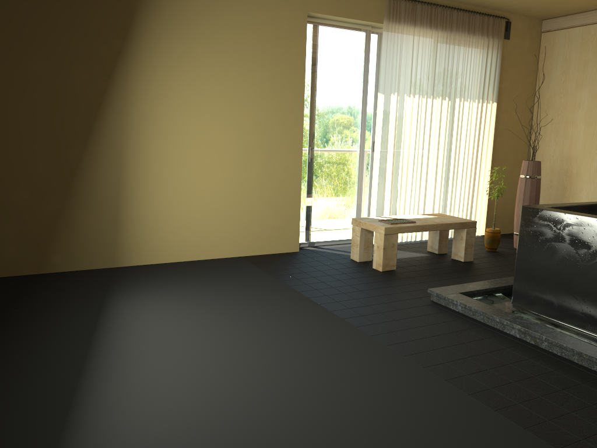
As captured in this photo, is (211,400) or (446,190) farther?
(446,190)

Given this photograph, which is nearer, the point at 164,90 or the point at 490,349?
the point at 490,349

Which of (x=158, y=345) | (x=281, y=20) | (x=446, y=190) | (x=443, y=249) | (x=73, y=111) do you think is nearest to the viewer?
(x=158, y=345)

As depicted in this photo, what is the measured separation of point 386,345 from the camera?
9.76ft

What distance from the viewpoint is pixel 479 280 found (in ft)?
14.4

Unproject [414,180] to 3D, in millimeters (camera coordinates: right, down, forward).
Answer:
(1289, -396, 5758)

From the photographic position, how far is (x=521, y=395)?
244 cm

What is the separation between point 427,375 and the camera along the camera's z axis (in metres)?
2.61

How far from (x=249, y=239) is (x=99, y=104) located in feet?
5.85

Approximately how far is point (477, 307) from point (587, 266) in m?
0.70

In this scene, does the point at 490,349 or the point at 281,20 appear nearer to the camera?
the point at 490,349

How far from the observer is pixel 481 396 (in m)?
2.41

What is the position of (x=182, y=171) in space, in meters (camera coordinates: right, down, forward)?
(-1.02, -0.40, 4.55)

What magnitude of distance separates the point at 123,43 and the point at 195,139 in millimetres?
956

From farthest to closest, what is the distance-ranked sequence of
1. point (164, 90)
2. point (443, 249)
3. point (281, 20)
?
point (443, 249) > point (281, 20) > point (164, 90)

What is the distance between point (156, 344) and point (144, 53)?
8.25 ft

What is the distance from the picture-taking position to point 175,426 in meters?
2.09

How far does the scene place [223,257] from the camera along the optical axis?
4.86 meters

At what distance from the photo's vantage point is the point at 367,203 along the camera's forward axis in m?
5.79

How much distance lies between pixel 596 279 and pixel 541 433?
4.41ft

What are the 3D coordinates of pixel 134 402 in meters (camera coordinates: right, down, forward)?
(-0.72, 0.81, 2.26)

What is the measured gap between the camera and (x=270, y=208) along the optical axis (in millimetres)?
5012

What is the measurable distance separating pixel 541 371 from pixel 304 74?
336 centimetres
